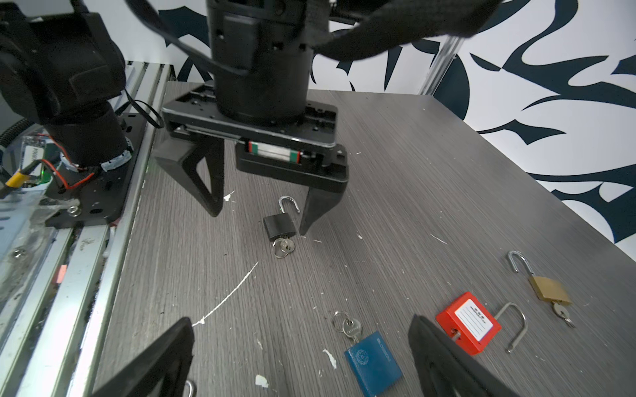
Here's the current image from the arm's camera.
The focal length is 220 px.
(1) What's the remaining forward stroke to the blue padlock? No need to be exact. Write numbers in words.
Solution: forty-seven millimetres
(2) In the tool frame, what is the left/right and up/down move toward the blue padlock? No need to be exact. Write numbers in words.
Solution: sixty-one millimetres right, one hundred thirteen millimetres down
